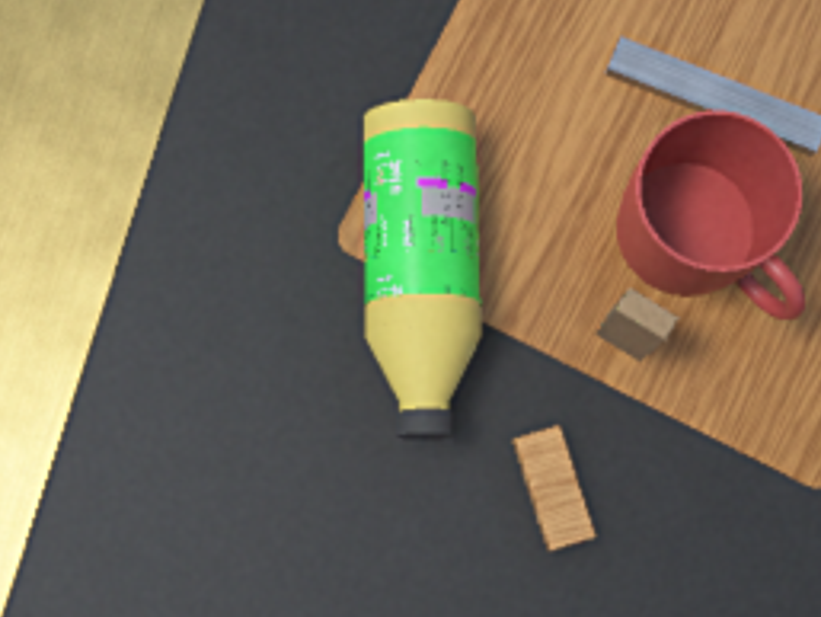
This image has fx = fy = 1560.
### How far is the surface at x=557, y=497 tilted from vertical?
Around 89°

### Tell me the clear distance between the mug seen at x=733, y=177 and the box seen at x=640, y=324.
Around 22 mm

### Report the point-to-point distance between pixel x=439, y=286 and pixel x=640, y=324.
Around 105 mm

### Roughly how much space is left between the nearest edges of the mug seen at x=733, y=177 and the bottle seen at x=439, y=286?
Around 77 mm

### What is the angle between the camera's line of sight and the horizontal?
Around 78°

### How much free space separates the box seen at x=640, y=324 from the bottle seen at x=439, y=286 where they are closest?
Around 66 mm

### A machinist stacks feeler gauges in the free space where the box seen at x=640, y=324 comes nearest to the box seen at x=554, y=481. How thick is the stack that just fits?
Around 56 mm

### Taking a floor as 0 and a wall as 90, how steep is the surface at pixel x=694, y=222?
Around 0°

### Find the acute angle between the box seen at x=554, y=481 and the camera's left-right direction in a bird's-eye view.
Around 73°

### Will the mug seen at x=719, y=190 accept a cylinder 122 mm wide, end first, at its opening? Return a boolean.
False

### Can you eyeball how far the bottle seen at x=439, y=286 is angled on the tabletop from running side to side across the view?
Around 89°

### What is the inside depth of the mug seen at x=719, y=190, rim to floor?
Around 74 mm

